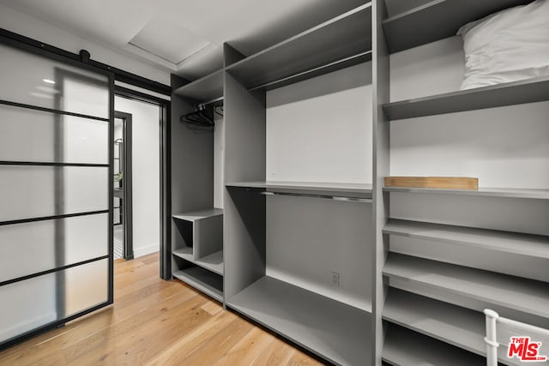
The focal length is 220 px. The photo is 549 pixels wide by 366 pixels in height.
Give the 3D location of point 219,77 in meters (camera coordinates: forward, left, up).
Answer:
(2.06, 0.51, 0.98)

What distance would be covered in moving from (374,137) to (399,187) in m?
0.31

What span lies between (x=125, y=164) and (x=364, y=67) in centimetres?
325

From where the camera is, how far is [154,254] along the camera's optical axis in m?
3.44

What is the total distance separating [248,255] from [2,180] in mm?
1865

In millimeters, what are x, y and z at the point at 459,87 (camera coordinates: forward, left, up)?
(1336, -1110, 572)

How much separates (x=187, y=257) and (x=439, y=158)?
7.86 feet

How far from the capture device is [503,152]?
4.04 feet

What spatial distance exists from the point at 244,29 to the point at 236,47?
272mm

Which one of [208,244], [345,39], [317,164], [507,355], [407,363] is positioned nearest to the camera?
[507,355]

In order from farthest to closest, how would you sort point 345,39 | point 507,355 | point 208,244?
point 208,244, point 345,39, point 507,355

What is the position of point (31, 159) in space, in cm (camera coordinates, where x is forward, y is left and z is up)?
(160, 175, 17)

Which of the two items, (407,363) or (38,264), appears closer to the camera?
(407,363)

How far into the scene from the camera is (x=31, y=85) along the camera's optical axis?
1.61 meters

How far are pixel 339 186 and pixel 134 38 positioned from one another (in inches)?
85.9

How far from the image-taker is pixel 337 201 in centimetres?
186

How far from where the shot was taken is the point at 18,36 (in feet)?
5.07

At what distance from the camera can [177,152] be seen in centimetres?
254

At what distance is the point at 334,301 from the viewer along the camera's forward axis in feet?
6.22

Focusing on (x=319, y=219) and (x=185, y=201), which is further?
(x=185, y=201)

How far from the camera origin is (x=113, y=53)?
2062 millimetres

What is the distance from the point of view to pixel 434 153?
1424mm

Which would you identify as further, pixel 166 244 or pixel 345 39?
pixel 166 244
